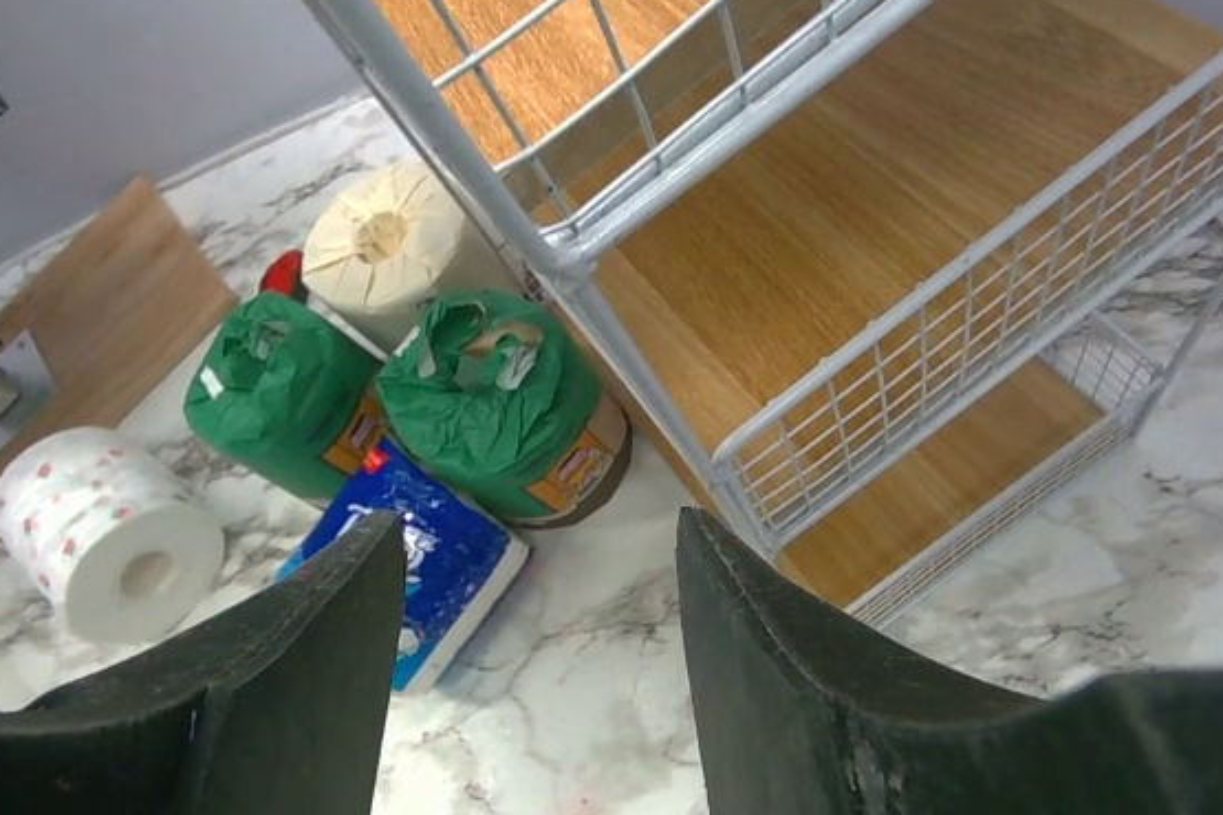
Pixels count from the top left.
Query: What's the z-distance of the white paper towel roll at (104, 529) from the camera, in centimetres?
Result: 53.6 cm
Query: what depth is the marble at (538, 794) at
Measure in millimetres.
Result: 484 mm
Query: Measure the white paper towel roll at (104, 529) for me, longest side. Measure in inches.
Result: 6.1 in
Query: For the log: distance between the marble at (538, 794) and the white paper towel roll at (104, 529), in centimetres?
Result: 31.2 cm
